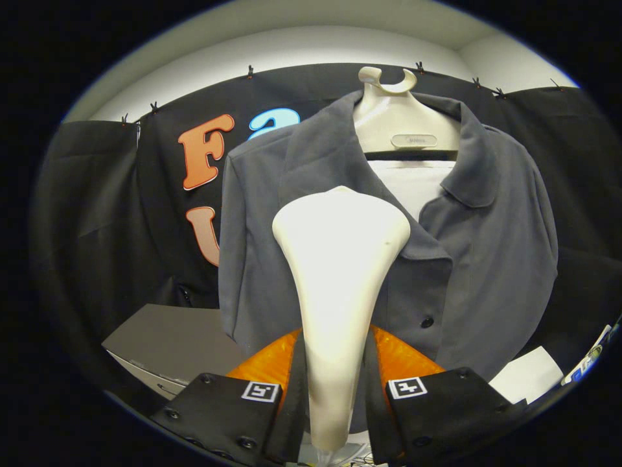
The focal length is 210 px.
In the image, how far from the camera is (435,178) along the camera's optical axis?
173 mm

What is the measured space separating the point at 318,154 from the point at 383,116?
0.094 metres

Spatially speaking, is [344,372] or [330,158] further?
[330,158]

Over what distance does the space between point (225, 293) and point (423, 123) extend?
0.304 m

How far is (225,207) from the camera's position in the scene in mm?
206

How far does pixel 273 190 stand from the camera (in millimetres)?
195

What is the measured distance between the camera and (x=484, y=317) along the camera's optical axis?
0.538 feet

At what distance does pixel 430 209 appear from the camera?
172 millimetres

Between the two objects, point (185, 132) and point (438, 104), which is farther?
point (185, 132)

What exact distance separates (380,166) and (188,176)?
2.981 feet

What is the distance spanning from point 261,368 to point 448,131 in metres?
0.295

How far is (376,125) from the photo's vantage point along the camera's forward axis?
18.5 centimetres

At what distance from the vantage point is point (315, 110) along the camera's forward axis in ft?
2.299

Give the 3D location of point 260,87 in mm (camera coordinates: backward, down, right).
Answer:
(-671, -727, -250)

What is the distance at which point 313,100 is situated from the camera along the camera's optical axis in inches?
27.04

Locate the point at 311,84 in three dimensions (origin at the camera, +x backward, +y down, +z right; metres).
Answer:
(-0.664, -0.726, -0.023)

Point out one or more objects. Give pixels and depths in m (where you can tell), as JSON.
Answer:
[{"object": "white sheet", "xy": [527, 377]}, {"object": "cream garment steamer", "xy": [339, 272], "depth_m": 0.119}, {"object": "grey buttoned jacket", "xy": [484, 259], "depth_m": 0.168}, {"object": "cream hanger", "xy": [397, 123]}]

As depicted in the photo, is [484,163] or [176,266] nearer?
[484,163]
